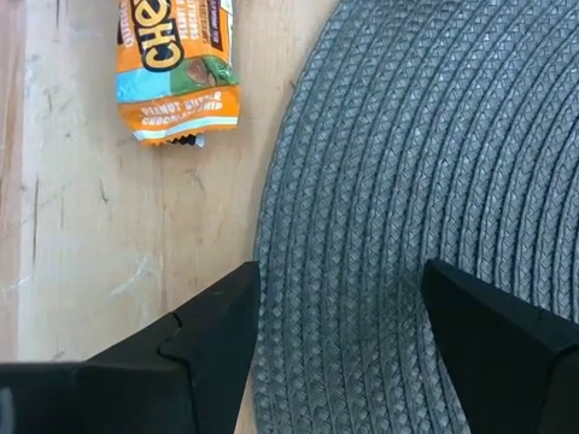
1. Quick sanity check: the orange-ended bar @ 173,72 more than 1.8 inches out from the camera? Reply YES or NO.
YES.
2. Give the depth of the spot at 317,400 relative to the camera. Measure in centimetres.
About 11 centimetres.
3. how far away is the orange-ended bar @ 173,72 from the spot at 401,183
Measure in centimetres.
About 7 centimetres.
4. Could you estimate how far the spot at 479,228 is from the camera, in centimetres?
About 11 centimetres.
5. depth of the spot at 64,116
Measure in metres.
About 0.13 metres.
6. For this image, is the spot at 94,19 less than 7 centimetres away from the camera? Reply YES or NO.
NO.
